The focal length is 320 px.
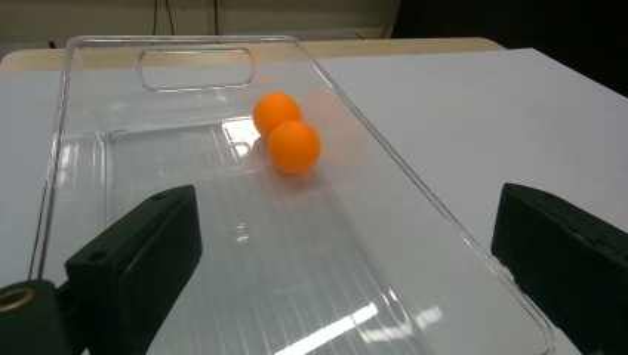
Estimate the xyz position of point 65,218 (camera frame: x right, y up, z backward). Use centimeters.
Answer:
(-9.6, -1.6, -12.3)

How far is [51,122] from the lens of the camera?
256 millimetres

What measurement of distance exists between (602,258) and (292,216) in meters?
0.185

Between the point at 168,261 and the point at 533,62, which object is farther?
the point at 533,62

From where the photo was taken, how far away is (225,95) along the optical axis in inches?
11.26

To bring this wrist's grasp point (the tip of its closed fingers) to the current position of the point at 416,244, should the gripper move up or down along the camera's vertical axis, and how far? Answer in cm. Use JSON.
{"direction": "down", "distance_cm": 2.9}

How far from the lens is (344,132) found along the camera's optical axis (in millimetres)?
215

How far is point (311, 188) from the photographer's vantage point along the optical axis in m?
0.250

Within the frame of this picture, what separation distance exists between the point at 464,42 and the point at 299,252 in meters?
0.592

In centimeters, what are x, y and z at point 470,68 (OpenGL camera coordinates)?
(23.2, 16.2, -47.6)

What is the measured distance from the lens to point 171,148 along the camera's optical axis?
10.06 inches

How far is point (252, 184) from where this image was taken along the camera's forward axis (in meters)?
0.243

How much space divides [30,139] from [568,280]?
322mm

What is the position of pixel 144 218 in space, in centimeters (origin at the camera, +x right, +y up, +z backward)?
(-3.7, -0.9, -6.9)

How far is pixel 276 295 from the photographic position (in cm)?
18.6

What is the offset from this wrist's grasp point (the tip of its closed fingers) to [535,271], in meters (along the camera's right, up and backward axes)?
(0.040, -0.013, 0.042)

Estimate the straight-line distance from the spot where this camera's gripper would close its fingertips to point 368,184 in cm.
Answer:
9.7

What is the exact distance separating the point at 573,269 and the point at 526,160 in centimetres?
32.0

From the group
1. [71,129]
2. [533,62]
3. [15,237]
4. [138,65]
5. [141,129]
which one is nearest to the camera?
[71,129]

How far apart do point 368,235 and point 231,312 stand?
103mm

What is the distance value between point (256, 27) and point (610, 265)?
1.629m

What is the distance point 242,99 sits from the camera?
0.972 feet

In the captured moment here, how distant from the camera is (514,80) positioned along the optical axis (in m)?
0.474

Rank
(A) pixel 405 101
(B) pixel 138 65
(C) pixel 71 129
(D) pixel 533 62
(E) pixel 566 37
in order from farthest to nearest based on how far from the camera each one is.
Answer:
(E) pixel 566 37 > (D) pixel 533 62 > (A) pixel 405 101 > (B) pixel 138 65 > (C) pixel 71 129

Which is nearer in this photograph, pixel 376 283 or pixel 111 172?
pixel 376 283

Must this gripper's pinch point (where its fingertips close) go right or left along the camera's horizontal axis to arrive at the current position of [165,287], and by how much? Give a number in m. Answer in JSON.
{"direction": "left", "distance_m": 0.043}
